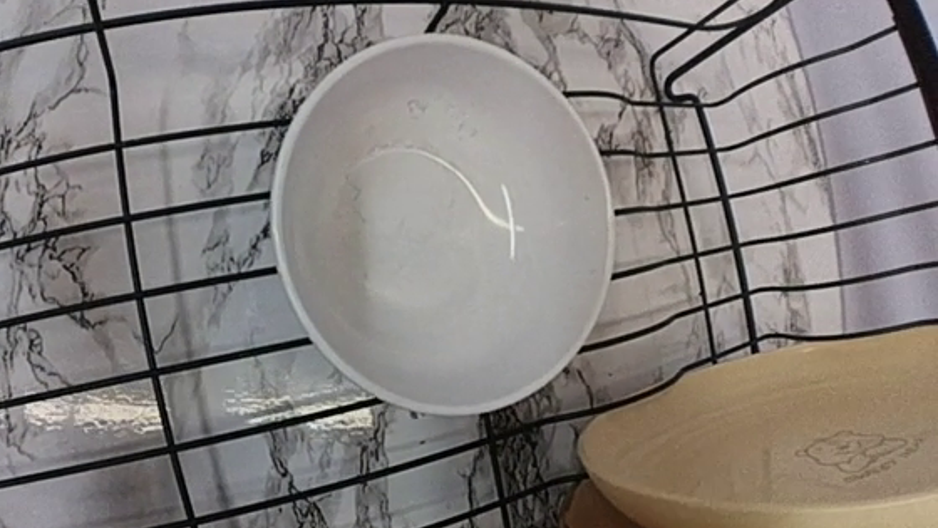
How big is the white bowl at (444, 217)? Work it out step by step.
True size ≈ 10.9 cm
Edges: (442, 36), (442, 413)
Apparent size = 413 - 36 = 377 px
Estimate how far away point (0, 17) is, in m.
0.189
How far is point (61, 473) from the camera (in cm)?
18.4
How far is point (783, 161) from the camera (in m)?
0.330
